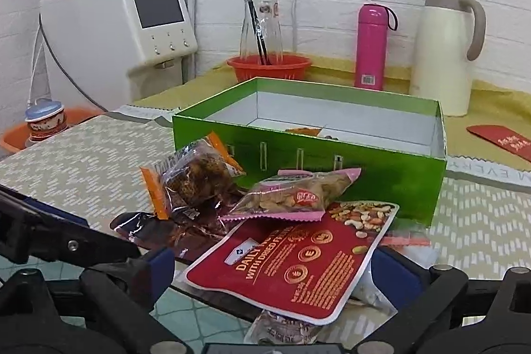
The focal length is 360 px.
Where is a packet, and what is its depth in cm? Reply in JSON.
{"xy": [200, 171], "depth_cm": 28.3}
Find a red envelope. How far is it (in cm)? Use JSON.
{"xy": [503, 137], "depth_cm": 51.5}
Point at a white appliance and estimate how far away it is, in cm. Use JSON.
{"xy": [119, 38], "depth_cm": 74.5}
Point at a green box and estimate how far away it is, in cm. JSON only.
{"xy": [392, 137], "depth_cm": 48.5}
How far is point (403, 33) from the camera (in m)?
0.714
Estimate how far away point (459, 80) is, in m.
0.599
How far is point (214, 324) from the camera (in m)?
0.208
